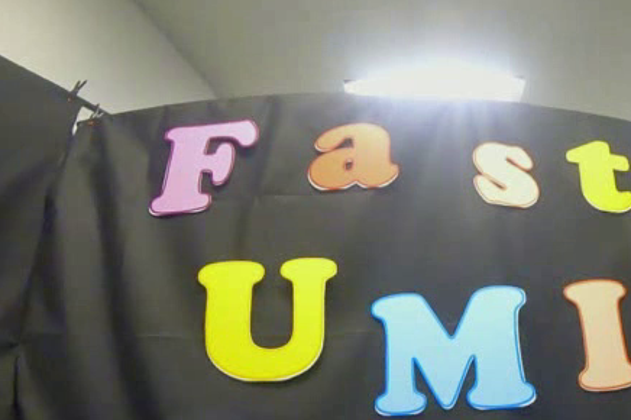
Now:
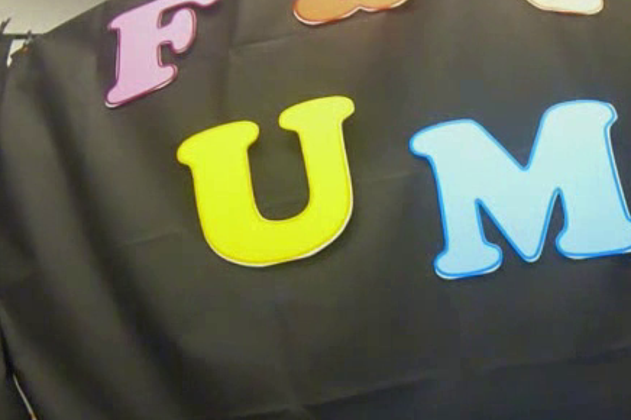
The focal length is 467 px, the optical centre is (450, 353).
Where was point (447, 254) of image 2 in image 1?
[386, 396]
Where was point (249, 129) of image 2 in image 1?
[257, 270]
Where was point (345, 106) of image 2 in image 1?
[330, 268]
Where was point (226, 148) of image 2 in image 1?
[236, 281]
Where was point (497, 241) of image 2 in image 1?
[423, 390]
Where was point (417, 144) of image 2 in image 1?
[377, 308]
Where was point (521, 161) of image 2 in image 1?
[450, 332]
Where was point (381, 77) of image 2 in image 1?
[361, 246]
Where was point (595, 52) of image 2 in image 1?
[522, 242]
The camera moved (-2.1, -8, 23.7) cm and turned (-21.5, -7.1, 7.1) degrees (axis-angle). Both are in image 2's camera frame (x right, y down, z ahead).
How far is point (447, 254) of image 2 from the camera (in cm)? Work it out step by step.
Same point in image 1: (386, 396)
Lens distortion: too large to triangulate
Depth ~ 75.5 cm
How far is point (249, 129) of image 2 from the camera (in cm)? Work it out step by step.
Same point in image 1: (257, 270)
Lens distortion: too large to triangulate
Depth ~ 66.6 cm
